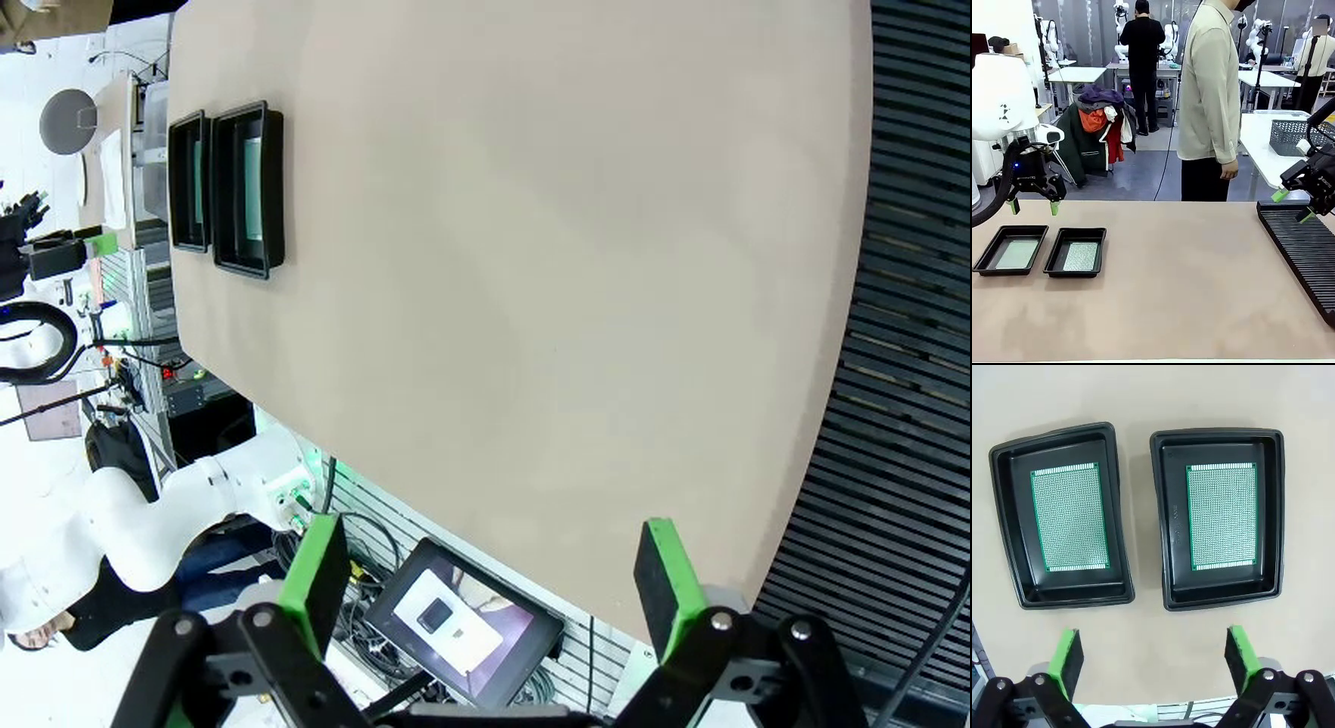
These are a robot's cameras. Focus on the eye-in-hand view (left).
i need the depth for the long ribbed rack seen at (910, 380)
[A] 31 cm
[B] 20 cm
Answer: B
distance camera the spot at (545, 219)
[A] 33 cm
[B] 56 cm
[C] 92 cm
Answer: A
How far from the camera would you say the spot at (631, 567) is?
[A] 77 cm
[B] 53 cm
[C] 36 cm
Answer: C
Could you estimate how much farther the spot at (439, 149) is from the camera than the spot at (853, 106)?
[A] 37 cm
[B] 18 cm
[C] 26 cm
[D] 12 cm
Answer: B
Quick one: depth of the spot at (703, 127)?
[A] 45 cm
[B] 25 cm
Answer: B
